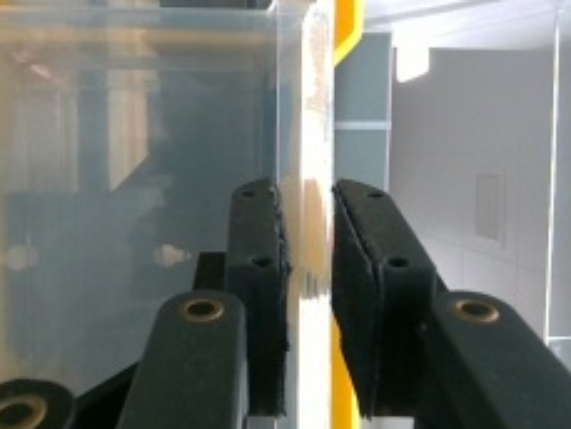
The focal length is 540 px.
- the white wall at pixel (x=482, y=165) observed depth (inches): 85.0
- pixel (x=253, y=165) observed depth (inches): 5.5
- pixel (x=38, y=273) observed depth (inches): 5.0
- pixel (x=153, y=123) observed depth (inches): 5.2
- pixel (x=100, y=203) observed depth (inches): 5.2
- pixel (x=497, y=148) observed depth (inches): 82.7
